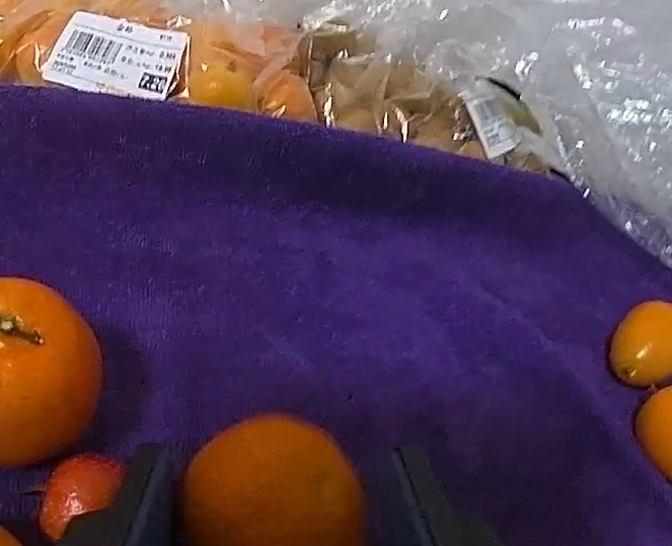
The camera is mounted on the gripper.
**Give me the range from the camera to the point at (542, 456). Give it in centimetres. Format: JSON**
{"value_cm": 18}

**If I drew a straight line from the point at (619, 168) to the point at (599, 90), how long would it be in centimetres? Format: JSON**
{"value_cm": 4}

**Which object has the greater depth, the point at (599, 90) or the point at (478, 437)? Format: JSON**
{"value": "point at (599, 90)"}

